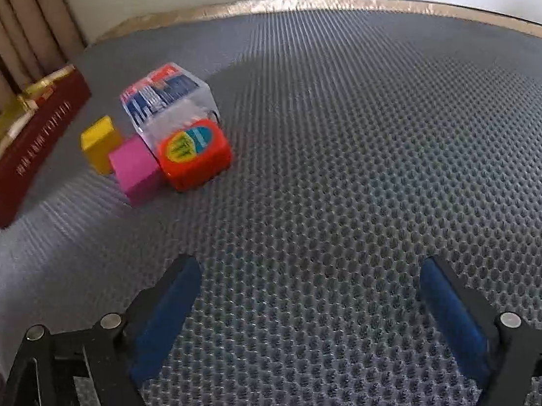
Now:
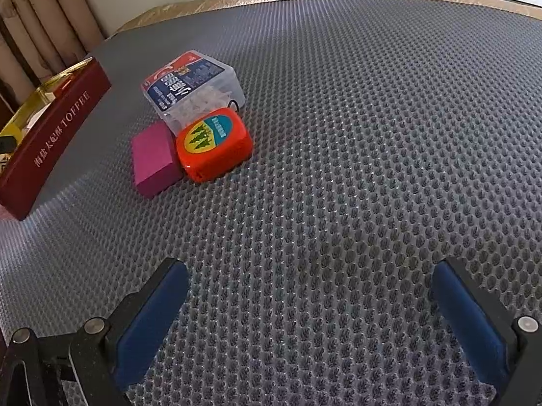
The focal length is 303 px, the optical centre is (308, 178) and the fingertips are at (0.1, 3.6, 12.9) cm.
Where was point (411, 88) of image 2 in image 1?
[385, 98]
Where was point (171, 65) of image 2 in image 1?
[151, 78]
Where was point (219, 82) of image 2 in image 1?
[196, 97]
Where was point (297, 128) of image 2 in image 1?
[275, 138]
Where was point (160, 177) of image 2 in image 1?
[144, 186]
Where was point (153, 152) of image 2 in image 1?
[136, 161]
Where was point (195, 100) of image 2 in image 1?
[173, 113]
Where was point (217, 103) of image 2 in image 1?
[193, 117]
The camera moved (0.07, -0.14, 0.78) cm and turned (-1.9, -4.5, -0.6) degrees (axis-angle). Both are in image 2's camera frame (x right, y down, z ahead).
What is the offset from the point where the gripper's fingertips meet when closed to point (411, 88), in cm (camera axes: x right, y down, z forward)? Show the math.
Same point in image 1: (385, 98)
Lens distortion: small
With the camera's turn undone = (385, 98) rotated by (1.9, 4.5, 0.6) degrees = (413, 86)
Disparity in x = 413 - 411 = 2 px, too small to triangulate
Depth by eye ~ 18.9 cm
Right of the camera ~ 6.9 cm
Down from the camera ~ -6.1 cm
From the fingertips = (right, down, depth) - fingertips = (6.9, -6.1, 18.9) - (0.1, 3.6, 12.9) = (6.8, -9.7, 6.0) cm
Between the fingers? no
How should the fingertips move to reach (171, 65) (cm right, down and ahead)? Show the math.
Same point in image 1: (151, 78)
Lens distortion: too large to triangulate
Depth by eye ~ 22.1 cm
Right of the camera ~ -11.4 cm
Down from the camera ~ -9.4 cm
From the fingertips = (right, down, depth) - fingertips = (-11.4, -9.4, 22.1) - (0.1, 3.6, 12.9) = (-11.5, -13.0, 9.2) cm
Between the fingers? no
